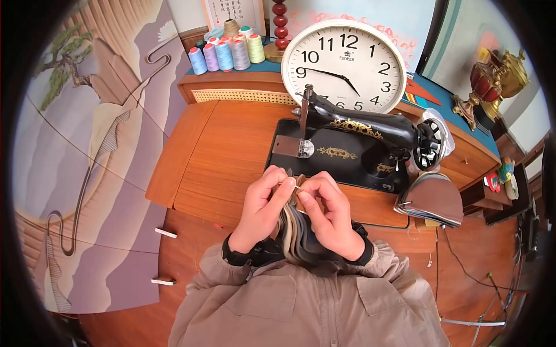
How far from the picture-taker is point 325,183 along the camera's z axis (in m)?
0.236

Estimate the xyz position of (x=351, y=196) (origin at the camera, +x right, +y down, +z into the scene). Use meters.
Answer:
(0.180, 0.048, 0.452)

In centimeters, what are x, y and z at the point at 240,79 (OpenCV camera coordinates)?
(-15.0, -33.9, 52.6)

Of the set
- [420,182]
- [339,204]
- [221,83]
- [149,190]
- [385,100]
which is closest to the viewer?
[339,204]

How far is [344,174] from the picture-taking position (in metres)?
0.498

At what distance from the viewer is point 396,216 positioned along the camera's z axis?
0.415 m

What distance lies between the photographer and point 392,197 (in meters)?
0.438

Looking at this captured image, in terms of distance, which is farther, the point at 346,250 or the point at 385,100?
the point at 385,100

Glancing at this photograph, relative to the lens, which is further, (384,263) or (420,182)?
(420,182)

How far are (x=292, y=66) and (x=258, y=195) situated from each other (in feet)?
1.164

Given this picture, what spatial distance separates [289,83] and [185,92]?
1.446 feet

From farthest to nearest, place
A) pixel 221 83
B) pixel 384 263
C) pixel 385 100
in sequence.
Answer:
pixel 221 83 → pixel 385 100 → pixel 384 263

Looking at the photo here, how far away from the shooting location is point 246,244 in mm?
250

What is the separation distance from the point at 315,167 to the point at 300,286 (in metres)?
0.351

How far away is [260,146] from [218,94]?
29.3 centimetres

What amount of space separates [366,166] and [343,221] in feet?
1.000

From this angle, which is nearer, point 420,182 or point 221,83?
point 420,182

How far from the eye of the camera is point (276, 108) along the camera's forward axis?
0.561 metres

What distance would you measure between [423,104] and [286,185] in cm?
58.9

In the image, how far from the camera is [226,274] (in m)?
0.274

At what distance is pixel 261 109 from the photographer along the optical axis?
0.558 meters

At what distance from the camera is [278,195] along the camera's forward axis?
0.755 ft

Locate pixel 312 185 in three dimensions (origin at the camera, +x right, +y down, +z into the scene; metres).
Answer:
(0.039, 0.010, 0.242)
